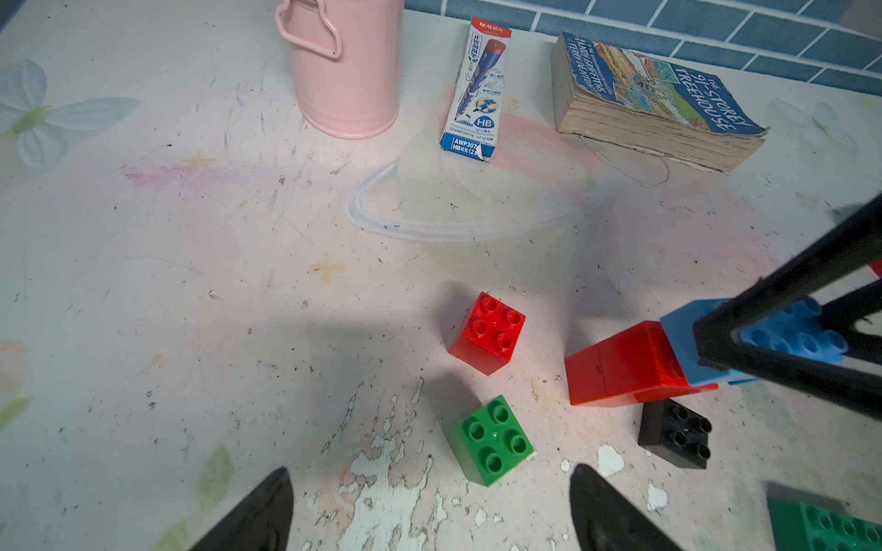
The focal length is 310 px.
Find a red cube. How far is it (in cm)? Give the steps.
Position in the image: (491, 326)
Edge pixels: (471, 366), (506, 306)
Size in pixels = √((506 − 471)² + (366 − 306)²) = 69 px
Actual size ≈ 4.5 cm
Distance from the camera = focal length × actual size / size in pixels = 310 × 4.5 / 69 = 20.2 cm
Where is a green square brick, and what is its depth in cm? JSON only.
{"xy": [488, 441], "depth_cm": 16.3}
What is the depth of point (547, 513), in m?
0.189
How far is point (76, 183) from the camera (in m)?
0.230
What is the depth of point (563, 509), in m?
0.191
